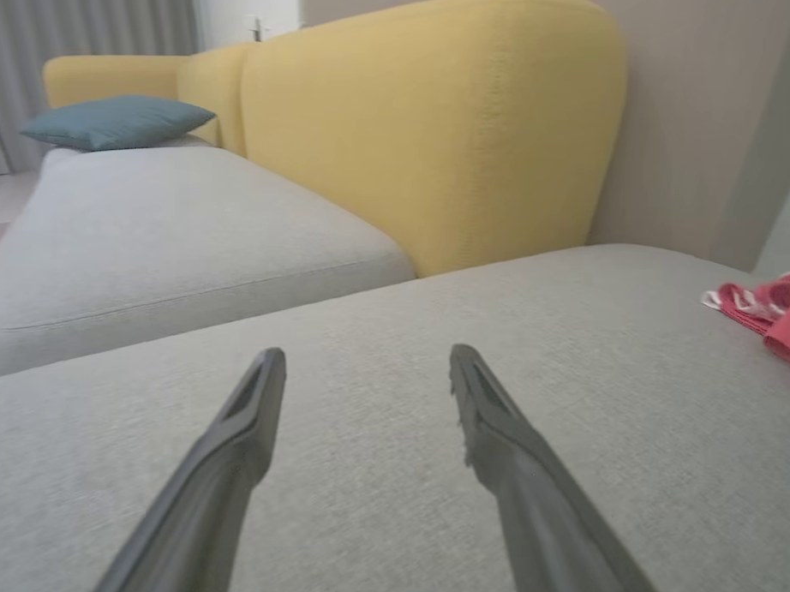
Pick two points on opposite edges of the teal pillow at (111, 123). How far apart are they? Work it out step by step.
Actual span: about 64.5 cm
Edges: (23, 130), (214, 115)
Span in the image = sqrt((214 - 23)^2 + (130 - 115)^2) = 192 px
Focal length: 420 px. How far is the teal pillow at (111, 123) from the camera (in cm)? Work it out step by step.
Depth = focal length * actual span / span in the image = 420 * 64.5 / 192 = 141.1 cm
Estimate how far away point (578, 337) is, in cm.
31.4
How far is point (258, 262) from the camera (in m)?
0.534
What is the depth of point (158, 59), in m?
2.277
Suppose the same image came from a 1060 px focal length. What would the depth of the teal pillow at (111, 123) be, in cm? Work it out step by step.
Depth = focal length * actual span / span in the image = 1060 * 64.5 / 192 = 356.1 cm
